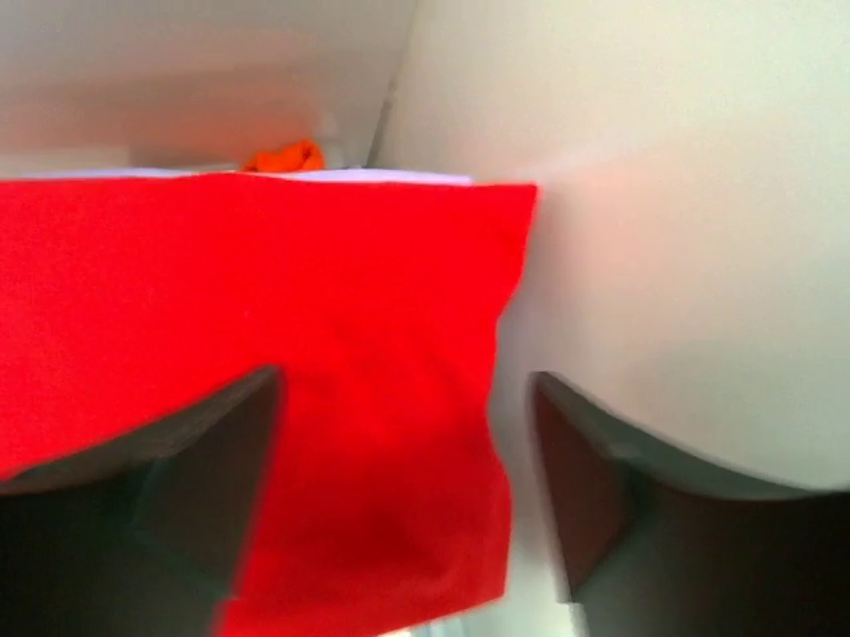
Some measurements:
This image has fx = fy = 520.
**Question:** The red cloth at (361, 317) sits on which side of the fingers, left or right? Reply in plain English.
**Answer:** To bring the tool in line with the red cloth at (361, 317), nudge it left.

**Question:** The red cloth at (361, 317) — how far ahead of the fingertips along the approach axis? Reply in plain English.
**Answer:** Along the gripper's pointing direction, the red cloth at (361, 317) lies ahead of the fingertips by 1.5 in.

